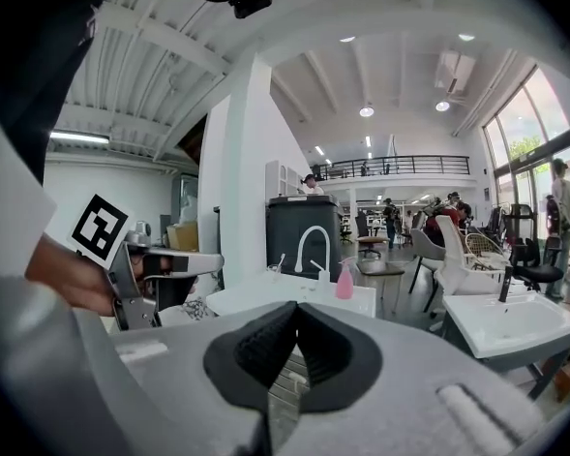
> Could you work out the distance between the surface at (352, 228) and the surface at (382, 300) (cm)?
404.6
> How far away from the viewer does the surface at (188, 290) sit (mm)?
187
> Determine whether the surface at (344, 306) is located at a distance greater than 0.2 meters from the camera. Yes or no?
Yes
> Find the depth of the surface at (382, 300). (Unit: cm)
130.4
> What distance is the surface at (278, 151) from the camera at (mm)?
2643
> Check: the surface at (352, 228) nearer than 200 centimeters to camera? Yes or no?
No
